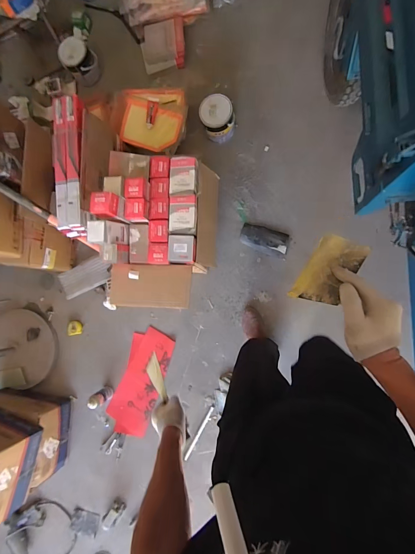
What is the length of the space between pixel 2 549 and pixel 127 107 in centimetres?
231.6

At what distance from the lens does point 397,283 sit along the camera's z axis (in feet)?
3.833

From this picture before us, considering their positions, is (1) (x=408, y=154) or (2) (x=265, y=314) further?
(2) (x=265, y=314)

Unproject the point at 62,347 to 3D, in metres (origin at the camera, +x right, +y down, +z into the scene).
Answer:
(-0.751, 0.366, 1.553)

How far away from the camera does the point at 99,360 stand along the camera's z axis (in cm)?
152.1

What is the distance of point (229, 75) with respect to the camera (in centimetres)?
153.5

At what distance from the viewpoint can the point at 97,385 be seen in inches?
59.23

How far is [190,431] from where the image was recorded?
1446mm

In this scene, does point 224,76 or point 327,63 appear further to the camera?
point 224,76

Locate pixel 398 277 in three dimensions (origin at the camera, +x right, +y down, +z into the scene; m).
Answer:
(0.740, 0.001, 1.161)

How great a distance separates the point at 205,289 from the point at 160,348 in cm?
37.0

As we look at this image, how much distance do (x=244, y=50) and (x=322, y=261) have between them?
1.532 meters

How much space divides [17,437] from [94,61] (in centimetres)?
186.7

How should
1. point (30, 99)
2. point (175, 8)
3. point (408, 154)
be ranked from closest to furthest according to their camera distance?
1. point (408, 154)
2. point (175, 8)
3. point (30, 99)

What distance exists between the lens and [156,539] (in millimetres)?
417

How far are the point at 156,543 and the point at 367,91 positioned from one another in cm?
114.9

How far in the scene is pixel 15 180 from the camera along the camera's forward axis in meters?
1.280

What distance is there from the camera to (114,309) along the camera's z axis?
1541 millimetres

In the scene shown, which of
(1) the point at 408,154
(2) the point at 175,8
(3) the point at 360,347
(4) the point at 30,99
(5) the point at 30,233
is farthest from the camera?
(4) the point at 30,99

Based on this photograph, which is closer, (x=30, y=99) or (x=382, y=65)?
(x=382, y=65)

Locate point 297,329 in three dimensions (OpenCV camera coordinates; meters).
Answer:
(0.432, 0.254, 1.446)

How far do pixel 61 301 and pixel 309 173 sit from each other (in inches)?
55.23

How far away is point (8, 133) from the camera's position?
127.7 cm
